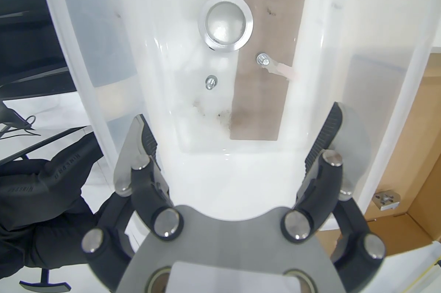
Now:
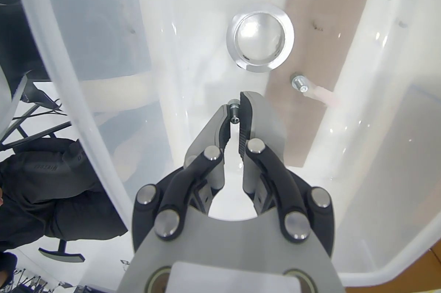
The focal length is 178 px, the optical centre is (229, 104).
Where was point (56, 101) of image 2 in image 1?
[28, 119]
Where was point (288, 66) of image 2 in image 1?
[252, 47]
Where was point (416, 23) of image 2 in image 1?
[348, 4]
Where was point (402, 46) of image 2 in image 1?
[340, 24]
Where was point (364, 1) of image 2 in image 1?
out of view
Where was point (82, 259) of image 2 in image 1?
[68, 288]
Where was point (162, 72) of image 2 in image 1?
[143, 61]
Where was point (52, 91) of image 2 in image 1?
[25, 108]
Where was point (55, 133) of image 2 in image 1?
[28, 154]
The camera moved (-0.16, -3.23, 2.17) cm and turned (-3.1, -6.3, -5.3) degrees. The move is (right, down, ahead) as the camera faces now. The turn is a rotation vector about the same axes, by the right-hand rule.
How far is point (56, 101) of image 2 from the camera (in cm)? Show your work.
In image 1: (28, 119)
Lens distortion: too large to triangulate
Depth ≈ 61.9 cm
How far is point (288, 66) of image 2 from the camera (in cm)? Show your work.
In image 1: (252, 47)
Lens distortion: small
Corrected for the turn = (252, 47) rotated by (3.1, 6.3, 5.3) degrees = (279, 38)
Disparity in y = 38 − 66 = -28 px
Pixels from centre = 38 − 104 = -66 px
Depth = (focal length × move down − pixels from centre × move ahead) ÷ disparity = (178 × (-3.23) − (-66) × 2.17) ÷ (-28) = (-574.94 − (-143.22)) ÷ (-28) = -431.72 ÷ (-28) = 15.4 cm
